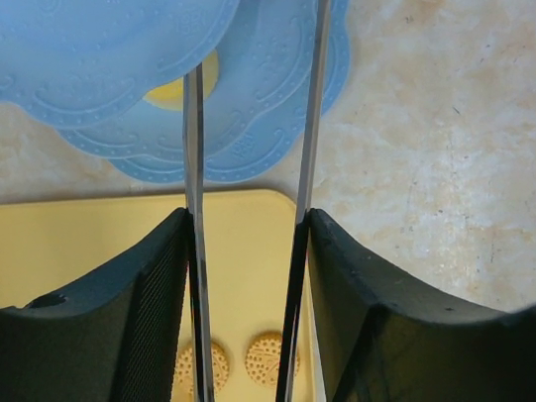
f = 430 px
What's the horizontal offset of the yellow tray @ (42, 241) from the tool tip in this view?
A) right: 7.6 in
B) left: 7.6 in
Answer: B)
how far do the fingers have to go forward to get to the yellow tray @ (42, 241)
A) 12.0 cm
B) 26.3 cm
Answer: A)
